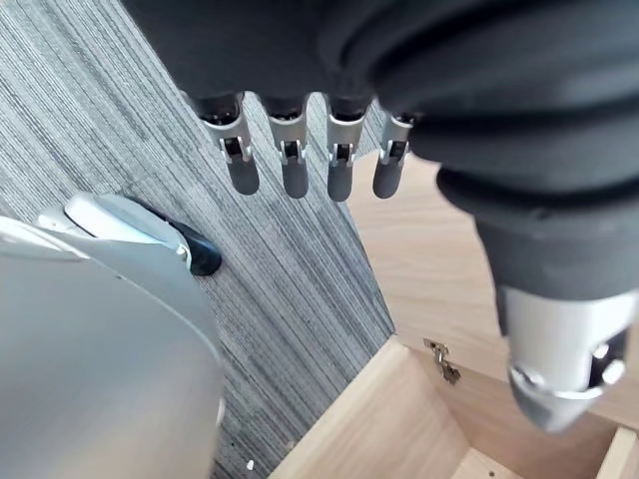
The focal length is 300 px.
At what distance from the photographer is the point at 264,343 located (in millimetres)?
615

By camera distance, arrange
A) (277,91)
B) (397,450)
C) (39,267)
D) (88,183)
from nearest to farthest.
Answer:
(277,91)
(39,267)
(88,183)
(397,450)

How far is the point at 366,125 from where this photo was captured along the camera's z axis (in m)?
0.739

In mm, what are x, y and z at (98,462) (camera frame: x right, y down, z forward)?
(-79, 73, 103)

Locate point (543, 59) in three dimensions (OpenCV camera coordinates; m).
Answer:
(0.026, -0.023, 0.036)

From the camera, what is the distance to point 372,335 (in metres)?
0.743

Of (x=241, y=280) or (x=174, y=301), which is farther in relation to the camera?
(x=241, y=280)

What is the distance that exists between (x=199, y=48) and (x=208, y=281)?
549mm

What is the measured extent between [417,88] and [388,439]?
0.780 m

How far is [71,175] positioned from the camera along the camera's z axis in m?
0.476

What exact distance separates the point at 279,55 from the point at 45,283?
0.145m

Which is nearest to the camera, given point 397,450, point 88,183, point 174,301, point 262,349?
point 174,301

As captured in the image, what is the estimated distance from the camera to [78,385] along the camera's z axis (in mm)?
112

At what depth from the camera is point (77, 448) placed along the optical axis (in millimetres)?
99

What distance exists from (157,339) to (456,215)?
40.0 cm

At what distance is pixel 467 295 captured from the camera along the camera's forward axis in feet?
1.592

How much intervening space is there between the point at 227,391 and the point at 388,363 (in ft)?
1.154

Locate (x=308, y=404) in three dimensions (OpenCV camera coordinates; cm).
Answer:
(-4.6, 33.7, 65.9)

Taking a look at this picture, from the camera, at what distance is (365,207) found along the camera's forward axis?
599 millimetres

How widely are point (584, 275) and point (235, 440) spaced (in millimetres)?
689

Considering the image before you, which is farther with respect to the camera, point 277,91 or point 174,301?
point 174,301

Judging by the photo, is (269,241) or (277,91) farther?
(269,241)

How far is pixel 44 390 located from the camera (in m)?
0.102
